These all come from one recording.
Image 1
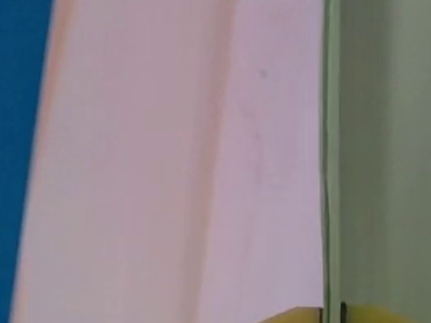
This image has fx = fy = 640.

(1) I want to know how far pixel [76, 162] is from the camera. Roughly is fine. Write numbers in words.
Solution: Forty-six centimetres
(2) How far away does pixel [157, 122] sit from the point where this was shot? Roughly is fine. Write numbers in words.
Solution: Forty-eight centimetres
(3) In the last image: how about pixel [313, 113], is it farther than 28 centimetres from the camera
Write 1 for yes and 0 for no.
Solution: 1
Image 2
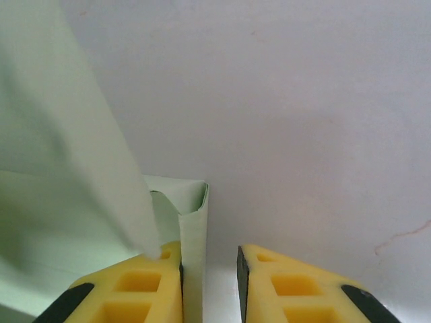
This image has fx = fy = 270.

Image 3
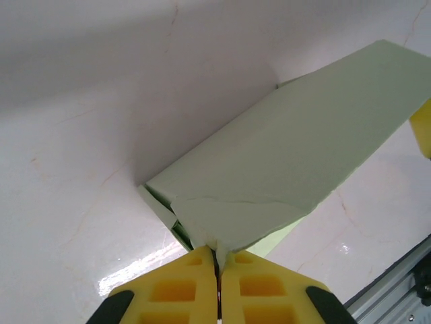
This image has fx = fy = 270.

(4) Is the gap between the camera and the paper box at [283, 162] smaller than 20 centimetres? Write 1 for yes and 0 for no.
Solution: 1
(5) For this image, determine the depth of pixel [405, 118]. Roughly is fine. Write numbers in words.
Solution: Eleven centimetres
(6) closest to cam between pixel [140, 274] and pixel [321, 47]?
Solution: Pixel [140, 274]
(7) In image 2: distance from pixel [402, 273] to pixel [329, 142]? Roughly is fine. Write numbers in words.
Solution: Five centimetres
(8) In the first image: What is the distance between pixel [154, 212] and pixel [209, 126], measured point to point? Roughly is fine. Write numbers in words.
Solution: Seven centimetres
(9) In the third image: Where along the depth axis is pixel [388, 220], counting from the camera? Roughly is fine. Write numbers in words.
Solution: Thirty-three centimetres
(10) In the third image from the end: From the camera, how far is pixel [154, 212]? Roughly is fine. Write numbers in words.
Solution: Forty-eight centimetres
